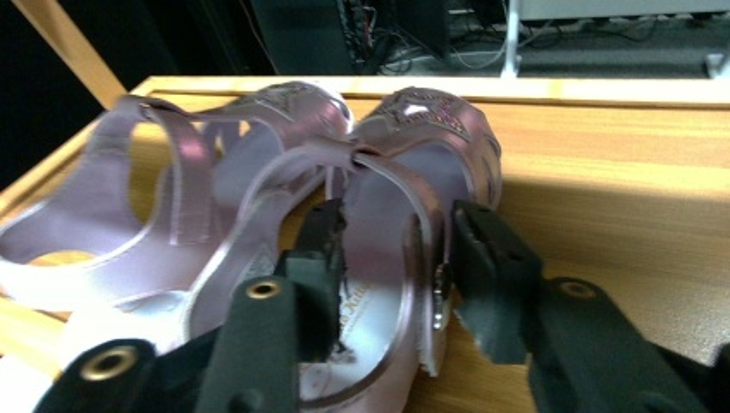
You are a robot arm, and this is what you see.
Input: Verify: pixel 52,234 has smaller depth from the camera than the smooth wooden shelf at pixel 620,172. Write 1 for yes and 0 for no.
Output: 1
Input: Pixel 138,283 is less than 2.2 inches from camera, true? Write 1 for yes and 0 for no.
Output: 0
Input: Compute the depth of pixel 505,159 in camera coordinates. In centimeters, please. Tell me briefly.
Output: In camera coordinates, pixel 505,159 has a depth of 18.8 centimeters.
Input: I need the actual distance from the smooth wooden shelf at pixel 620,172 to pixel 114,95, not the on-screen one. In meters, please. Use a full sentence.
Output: The distance separating the smooth wooden shelf at pixel 620,172 and pixel 114,95 is roughly 0.356 meters.
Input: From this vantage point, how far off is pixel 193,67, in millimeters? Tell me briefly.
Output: The camera is separated from pixel 193,67 by 1322 millimeters.
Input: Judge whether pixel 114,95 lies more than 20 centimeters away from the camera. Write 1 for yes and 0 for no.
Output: 1
